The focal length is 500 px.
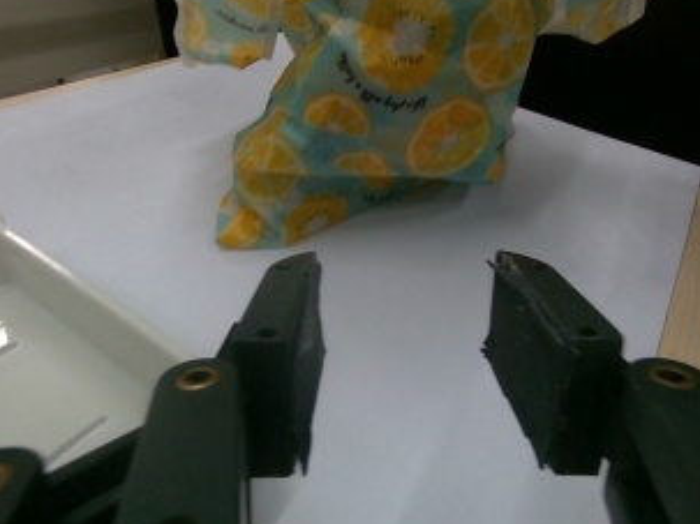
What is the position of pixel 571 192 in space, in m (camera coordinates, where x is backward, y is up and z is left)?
(-0.393, 0.055, -0.176)

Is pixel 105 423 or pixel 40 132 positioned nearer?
pixel 105 423

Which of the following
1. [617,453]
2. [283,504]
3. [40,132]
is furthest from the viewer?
[40,132]

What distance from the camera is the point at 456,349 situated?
0.835 ft

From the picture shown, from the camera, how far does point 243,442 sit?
0.200 ft

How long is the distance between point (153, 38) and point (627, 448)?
203.5cm

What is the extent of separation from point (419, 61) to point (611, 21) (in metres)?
0.111

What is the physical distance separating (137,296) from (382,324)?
0.128 m

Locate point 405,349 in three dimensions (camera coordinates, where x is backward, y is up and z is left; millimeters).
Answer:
(-251, -44, -28)

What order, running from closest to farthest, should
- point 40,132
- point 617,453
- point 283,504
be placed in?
point 617,453, point 283,504, point 40,132

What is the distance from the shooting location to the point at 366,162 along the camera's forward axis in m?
0.267

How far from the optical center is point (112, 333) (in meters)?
0.214

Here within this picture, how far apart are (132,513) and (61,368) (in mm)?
204

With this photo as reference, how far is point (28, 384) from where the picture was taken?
8.43 inches

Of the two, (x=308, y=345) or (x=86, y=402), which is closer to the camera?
(x=308, y=345)

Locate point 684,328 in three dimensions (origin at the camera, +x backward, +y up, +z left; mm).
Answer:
(-290, -39, -197)

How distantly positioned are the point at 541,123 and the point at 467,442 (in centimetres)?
37.9

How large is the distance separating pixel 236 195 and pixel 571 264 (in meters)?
0.215

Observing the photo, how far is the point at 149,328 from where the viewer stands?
197 millimetres

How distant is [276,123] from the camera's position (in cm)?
25.8

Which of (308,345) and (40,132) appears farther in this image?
(40,132)

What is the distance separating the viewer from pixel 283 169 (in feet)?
0.864

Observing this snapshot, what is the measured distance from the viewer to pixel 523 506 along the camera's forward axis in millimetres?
196
